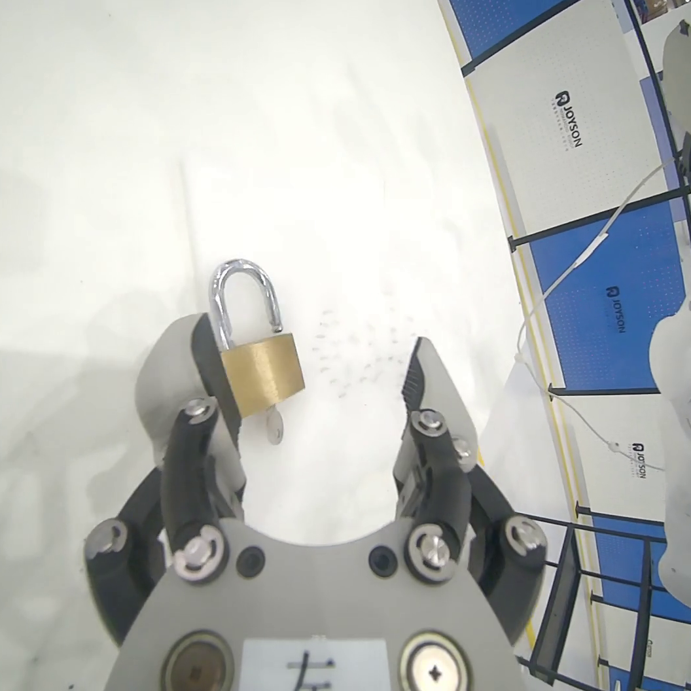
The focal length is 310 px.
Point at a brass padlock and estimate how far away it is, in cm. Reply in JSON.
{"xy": [262, 370], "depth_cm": 15.6}
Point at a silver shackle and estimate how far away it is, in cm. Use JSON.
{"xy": [230, 267], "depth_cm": 16.0}
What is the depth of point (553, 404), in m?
3.267
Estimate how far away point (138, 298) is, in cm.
13.6
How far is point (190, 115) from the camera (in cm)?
15.8
